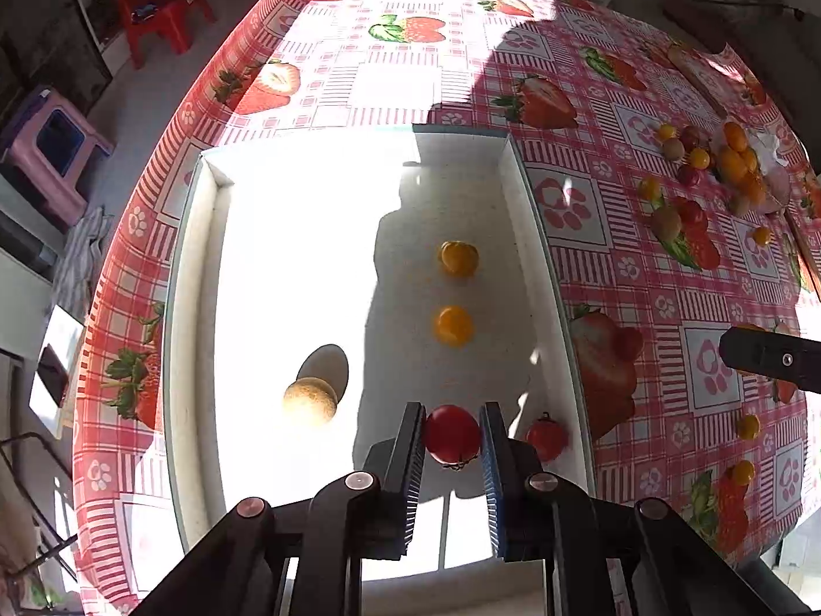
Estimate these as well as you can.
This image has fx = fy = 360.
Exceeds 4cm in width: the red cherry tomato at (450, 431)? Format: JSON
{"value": false}
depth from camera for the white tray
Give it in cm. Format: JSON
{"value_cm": 20.1}
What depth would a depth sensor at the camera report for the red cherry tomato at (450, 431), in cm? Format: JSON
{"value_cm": 11.2}
